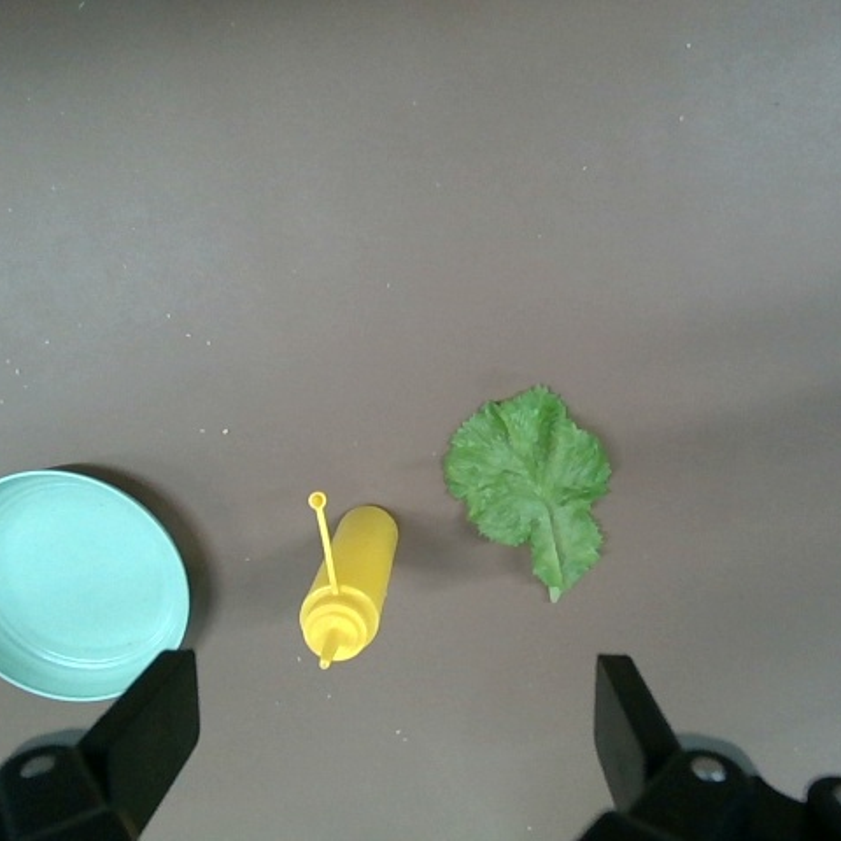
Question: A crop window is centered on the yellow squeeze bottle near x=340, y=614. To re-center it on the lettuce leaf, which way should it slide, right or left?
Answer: right

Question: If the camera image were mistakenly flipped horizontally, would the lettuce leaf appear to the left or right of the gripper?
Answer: left

